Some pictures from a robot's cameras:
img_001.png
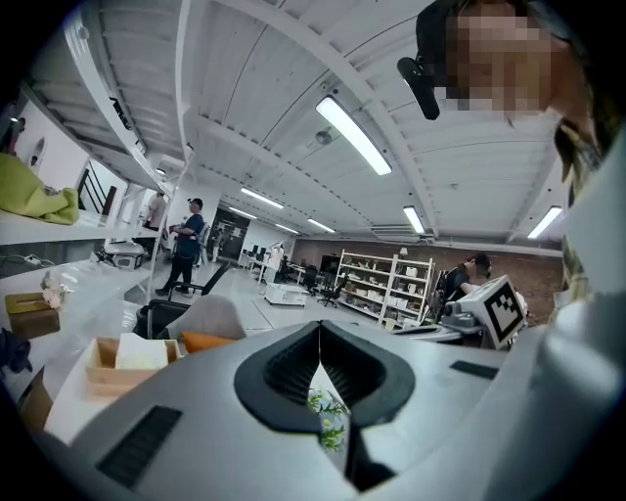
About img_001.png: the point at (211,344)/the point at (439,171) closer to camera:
point at (211,344)
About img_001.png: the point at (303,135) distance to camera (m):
1.9
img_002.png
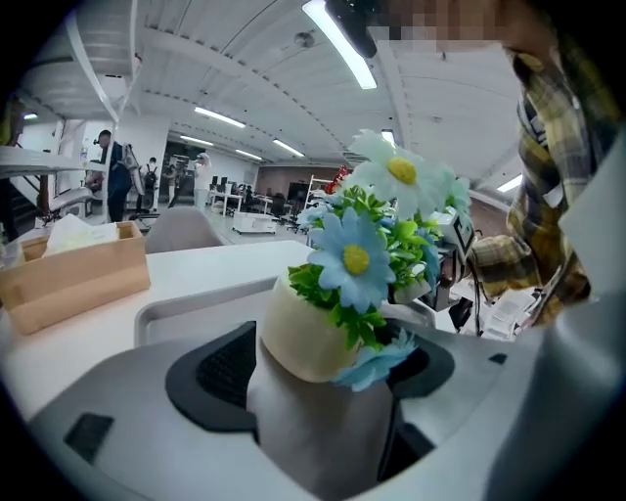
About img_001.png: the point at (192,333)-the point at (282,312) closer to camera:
point at (192,333)
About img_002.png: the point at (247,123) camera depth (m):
3.1
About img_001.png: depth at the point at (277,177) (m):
3.3
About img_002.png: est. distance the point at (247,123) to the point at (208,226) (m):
4.3
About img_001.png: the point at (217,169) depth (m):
3.3
